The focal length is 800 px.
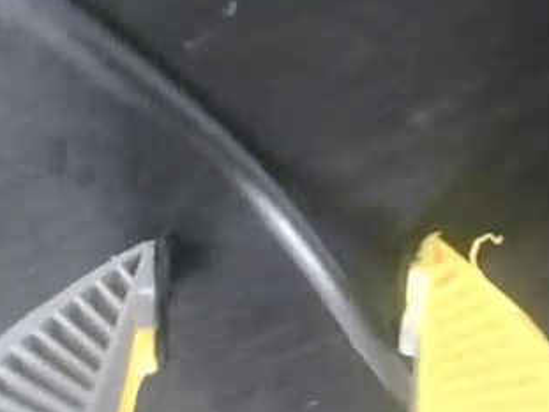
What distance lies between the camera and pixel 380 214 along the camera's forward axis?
0.379ft

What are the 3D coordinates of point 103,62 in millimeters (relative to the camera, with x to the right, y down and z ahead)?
(-21, -17, 96)

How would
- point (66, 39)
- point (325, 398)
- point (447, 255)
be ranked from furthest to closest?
point (325, 398)
point (447, 255)
point (66, 39)

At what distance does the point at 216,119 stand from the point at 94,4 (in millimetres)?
22

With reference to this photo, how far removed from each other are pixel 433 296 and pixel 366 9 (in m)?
0.04

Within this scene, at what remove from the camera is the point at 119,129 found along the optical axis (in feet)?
0.34

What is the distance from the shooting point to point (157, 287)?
4.40 inches

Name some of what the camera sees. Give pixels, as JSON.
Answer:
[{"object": "thin black cord", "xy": [142, 85]}]

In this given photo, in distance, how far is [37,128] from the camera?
0.10 m

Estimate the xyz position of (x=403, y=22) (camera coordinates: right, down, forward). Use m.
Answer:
(0.015, -0.022, 0.096)

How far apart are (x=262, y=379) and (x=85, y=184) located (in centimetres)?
5.0

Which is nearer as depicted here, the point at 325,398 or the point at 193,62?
the point at 193,62

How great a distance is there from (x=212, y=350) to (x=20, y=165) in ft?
0.15

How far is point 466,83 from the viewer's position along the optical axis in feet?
0.34

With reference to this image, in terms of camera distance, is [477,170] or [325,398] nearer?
[477,170]

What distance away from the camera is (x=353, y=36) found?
0.10 m

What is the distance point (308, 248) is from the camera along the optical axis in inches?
4.64

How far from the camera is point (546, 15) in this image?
0.10m
